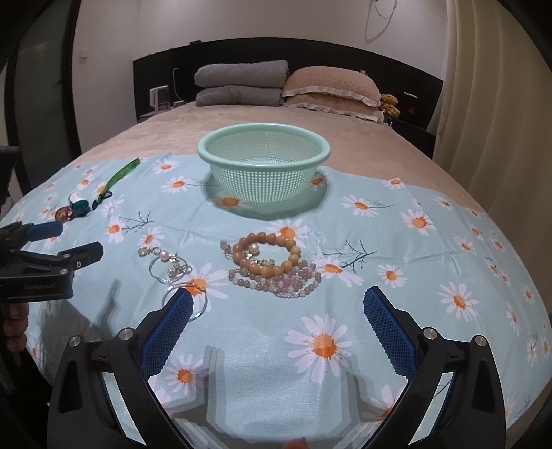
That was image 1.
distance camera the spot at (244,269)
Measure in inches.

8.6 in

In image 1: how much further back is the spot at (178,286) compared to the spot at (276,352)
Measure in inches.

1.7 in

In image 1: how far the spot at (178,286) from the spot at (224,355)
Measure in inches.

3.4 in

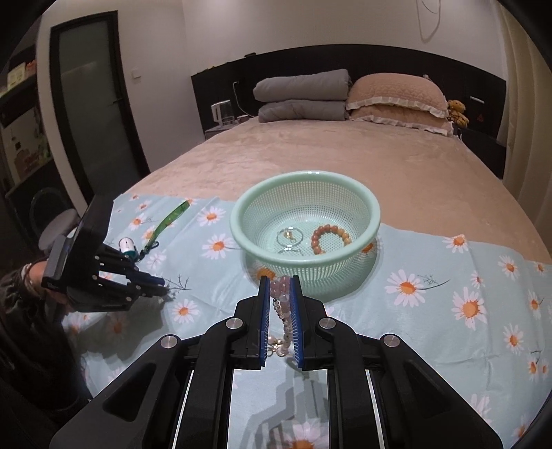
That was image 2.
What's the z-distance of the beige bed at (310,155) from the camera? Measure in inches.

25.2 in

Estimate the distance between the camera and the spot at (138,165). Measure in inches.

63.1 in

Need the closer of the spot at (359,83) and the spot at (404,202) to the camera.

The spot at (404,202)

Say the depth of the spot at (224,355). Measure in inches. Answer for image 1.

5.7 in

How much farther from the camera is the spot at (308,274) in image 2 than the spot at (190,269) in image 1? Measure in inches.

1.7 in

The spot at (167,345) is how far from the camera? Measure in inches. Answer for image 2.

2.4 in

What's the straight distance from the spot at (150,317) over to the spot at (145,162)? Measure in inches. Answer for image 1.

18.1 in

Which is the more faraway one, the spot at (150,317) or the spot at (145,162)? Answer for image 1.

The spot at (145,162)

